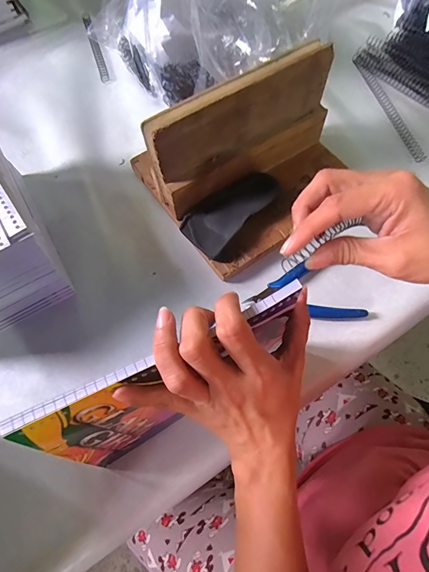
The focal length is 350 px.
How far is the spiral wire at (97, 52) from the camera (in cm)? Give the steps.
Edges: (85, 14), (106, 82)
Actual span ≈ 11.1 cm
Span in the image = √((106 − 85)² + (82 − 14)²) = 71 px
Distance = focal length × actual span ÷ span in the image = 350 × 11.1 ÷ 71 = 54.7 cm
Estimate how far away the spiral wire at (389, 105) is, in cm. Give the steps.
Edges: (356, 55), (422, 161)
Actual span ≈ 17.3 cm
Span in the image = √((422 − 356)² + (161 − 55)²) = 125 px
Distance = focal length × actual span ÷ span in the image = 350 × 17.3 ÷ 125 = 48.4 cm
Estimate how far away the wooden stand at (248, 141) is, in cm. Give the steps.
Edges: (131, 164), (332, 62)
Actual span ≈ 24.4 cm
Span in the image = √((332 − 131)² + (164 − 62)²) = 225 px
Distance = focal length × actual span ÷ span in the image = 350 × 24.4 ÷ 225 = 38.0 cm
